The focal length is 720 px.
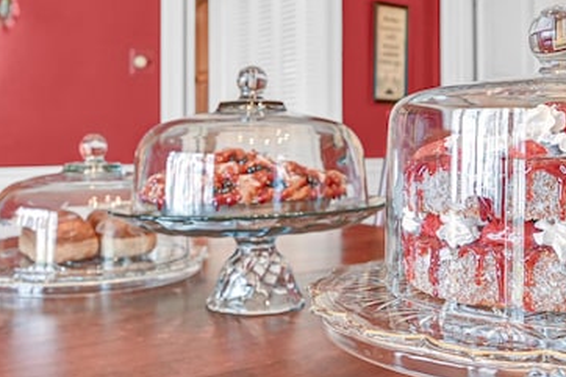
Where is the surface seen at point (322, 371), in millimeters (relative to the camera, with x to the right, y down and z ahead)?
(35, 162, 625)

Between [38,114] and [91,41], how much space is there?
0.38 metres

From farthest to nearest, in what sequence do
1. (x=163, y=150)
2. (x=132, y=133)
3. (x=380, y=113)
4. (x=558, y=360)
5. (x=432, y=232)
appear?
(x=380, y=113) → (x=132, y=133) → (x=163, y=150) → (x=432, y=232) → (x=558, y=360)

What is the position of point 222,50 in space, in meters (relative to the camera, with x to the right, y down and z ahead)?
(-0.41, -0.95, 5.06)

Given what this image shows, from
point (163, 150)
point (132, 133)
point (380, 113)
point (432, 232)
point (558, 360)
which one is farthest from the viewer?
point (380, 113)

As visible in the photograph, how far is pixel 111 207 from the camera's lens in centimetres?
115

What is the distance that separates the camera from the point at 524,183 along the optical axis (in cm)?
53

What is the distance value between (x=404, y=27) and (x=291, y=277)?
327 centimetres

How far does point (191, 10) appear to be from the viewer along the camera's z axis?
10.9ft

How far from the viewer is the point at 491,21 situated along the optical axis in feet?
13.0

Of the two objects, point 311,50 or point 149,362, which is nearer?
point 149,362

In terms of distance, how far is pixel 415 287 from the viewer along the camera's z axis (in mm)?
601

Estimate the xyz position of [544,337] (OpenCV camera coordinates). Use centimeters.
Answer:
(17, 10, 45)

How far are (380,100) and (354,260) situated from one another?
2758 millimetres

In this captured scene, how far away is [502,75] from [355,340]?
389 centimetres

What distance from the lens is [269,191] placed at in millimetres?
903

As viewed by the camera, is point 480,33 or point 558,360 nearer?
point 558,360

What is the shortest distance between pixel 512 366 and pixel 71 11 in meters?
2.96

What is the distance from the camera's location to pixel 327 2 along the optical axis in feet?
12.3

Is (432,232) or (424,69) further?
(424,69)

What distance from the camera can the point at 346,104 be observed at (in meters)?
3.79

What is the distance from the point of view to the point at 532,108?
0.57 m

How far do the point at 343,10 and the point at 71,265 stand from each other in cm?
295
